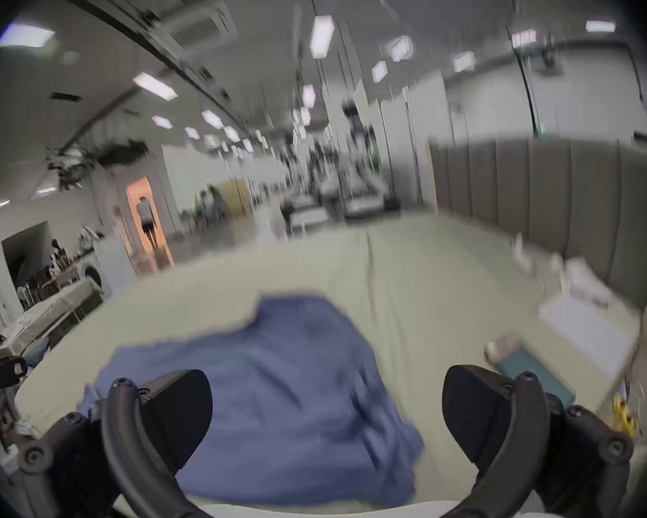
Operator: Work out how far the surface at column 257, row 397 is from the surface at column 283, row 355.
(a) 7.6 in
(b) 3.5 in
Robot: (b) 3.5 in
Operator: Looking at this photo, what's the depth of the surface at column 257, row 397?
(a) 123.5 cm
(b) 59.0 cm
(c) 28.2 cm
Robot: (c) 28.2 cm
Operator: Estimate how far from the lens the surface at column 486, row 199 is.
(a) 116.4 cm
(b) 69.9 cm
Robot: (b) 69.9 cm
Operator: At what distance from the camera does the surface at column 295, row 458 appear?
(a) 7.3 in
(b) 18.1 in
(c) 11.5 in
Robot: (a) 7.3 in
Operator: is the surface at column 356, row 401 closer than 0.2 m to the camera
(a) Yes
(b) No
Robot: (b) No
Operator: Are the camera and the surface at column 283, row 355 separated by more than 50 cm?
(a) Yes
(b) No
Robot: (b) No
